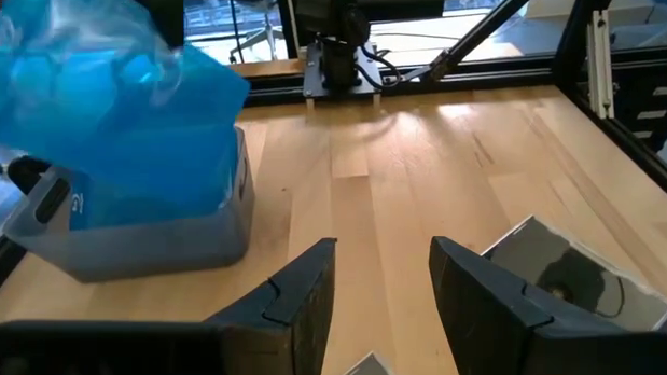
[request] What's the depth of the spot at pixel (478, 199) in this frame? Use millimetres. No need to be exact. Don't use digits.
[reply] three hundred ninety-four millimetres
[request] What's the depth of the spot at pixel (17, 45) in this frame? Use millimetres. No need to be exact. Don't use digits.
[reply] two hundred forty-five millimetres
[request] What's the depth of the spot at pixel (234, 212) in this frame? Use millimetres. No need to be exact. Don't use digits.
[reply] three hundred twenty-three millimetres
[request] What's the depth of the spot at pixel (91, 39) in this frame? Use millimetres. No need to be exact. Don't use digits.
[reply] two hundred sixty millimetres
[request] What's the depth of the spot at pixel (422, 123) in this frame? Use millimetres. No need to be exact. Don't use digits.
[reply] five hundred eleven millimetres
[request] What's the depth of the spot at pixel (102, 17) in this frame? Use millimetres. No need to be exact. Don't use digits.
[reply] two hundred sixty-four millimetres
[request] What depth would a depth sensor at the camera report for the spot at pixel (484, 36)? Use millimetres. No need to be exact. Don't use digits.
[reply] five hundred two millimetres
